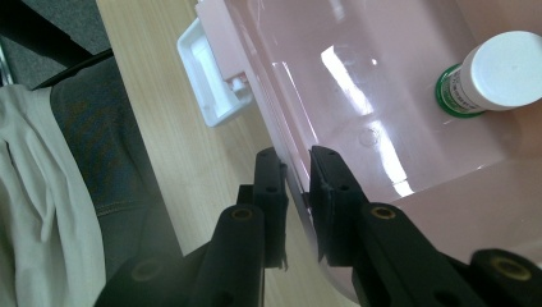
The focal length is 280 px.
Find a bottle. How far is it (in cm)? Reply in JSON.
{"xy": [494, 83], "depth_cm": 14.7}
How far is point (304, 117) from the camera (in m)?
0.219
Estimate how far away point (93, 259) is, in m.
0.309
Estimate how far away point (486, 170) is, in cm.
19.3
